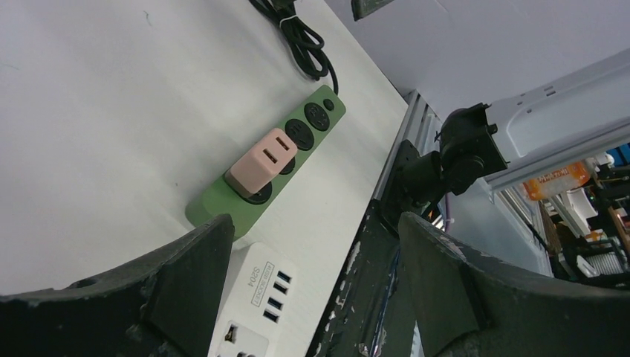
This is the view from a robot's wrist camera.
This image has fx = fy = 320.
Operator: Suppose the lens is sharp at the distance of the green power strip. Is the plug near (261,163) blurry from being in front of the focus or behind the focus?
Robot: in front of the focus
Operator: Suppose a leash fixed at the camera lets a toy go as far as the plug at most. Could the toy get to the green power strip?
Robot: no
